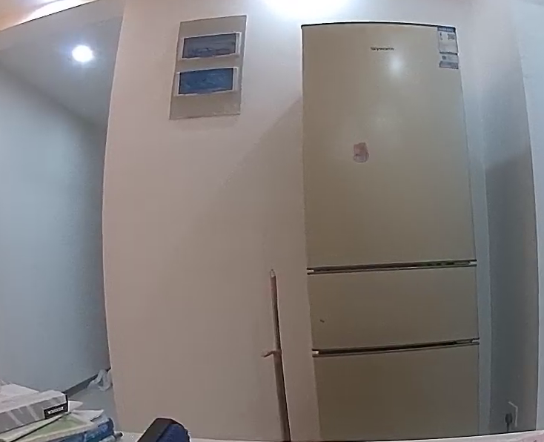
(1) 70 centimetres: is the point at x=461, y=408 farther than that from the camera? Yes or no?
Solution: yes
(2) how far between the point at x=432, y=290 and the point at x=24, y=150
(Unit: cm) Tell me briefly.
Solution: Just about 309 centimetres.
(3) Of the point at x=422, y=305 and the point at x=24, y=150, is the latter farther from the camera? Yes or no?
Solution: yes
(4) Check: the point at x=445, y=368 nearer than 200 centimetres to camera? Yes or no?
Solution: yes
(5) What is the distance between the camera and the point at x=432, y=290, in cm? Tell me briefly.
Solution: Roughly 130 centimetres.
(6) Is the point at x=164, y=291 farther from the camera than the point at x=542, y=111, or is it the other way around? Tell me briefly.
Solution: The point at x=164, y=291.
(7) Length of the straight line joining the point at x=164, y=291 and the point at x=461, y=408, in cm? Tell me briefly.
Solution: I get 126 centimetres.
